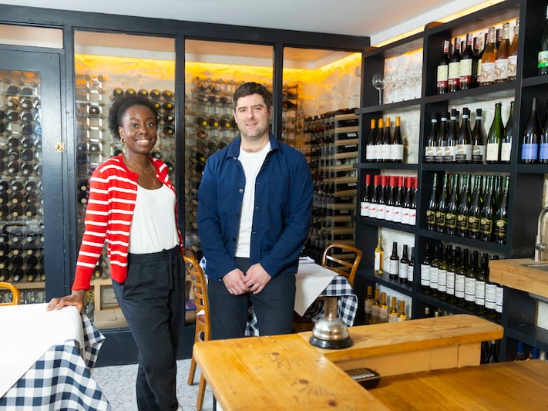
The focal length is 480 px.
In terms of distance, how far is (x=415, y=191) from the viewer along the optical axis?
320 cm

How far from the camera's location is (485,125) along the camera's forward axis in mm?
2809

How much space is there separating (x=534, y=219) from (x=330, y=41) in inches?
81.1

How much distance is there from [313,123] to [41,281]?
2360mm

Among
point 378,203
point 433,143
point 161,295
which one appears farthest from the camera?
point 378,203

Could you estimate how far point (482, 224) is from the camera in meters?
2.60

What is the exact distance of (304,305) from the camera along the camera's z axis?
2684 millimetres

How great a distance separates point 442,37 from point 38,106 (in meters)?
2.65

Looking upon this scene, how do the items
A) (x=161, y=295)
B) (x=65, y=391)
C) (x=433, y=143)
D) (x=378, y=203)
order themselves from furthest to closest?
(x=378, y=203) → (x=433, y=143) → (x=161, y=295) → (x=65, y=391)

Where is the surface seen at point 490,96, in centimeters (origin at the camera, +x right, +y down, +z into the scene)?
(117, -59, 262)

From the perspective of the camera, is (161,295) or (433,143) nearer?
(161,295)

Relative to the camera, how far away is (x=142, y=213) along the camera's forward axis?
2.06 m

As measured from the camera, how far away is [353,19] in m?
3.33

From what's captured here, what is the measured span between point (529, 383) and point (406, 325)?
340mm

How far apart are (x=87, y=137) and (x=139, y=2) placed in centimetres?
100

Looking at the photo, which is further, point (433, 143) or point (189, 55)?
point (189, 55)

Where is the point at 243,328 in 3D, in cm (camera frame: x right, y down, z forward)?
(-15, 59, 229)

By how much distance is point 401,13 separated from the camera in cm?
317

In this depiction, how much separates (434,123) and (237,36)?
1.53 meters

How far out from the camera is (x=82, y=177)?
11.0 ft

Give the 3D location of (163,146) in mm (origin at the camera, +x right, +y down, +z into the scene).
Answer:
(-820, -436, 3549)

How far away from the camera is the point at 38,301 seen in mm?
3382

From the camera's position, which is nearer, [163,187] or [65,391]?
[65,391]
